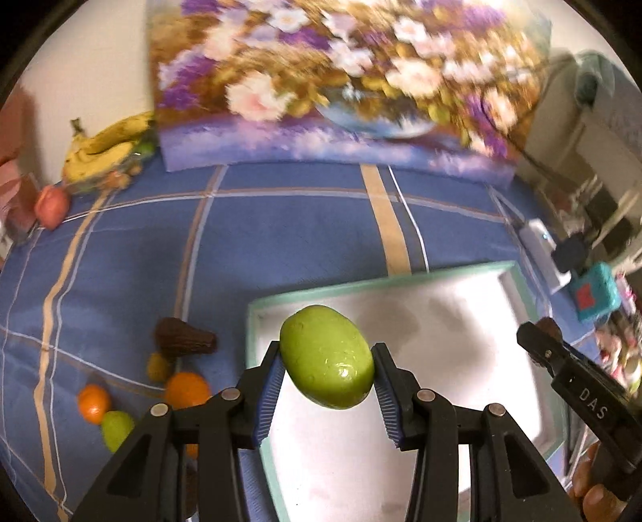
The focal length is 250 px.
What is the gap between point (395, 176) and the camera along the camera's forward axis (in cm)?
30.7

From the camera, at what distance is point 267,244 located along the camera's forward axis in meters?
0.23

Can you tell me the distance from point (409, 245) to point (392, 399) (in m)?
0.19

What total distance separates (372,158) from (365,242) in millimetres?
151

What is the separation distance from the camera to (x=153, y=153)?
0.29m

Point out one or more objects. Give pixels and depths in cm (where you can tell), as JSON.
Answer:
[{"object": "small green fruit", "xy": [116, 430]}, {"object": "brown avocado", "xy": [183, 339], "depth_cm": 16.0}, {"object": "white tray", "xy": [474, 345], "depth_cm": 19.8}, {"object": "green mango", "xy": [326, 361], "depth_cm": 8.9}, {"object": "peach", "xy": [50, 205]}]

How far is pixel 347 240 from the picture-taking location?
23.8 centimetres

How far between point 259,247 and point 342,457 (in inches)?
7.73

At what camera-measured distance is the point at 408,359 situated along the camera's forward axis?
0.19 m

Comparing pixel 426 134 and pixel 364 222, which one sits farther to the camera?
pixel 426 134

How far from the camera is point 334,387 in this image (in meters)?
0.09

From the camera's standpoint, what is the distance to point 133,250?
0.21 m

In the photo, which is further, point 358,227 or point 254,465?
point 358,227

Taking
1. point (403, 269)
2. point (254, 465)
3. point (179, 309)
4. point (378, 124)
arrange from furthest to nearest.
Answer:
point (378, 124) → point (403, 269) → point (179, 309) → point (254, 465)

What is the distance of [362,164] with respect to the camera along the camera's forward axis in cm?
31.4

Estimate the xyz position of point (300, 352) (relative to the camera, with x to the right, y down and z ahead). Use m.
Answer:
(-0.009, 0.028, 0.093)

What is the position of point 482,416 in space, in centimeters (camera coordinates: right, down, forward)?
(5.4, 4.6, 6.2)
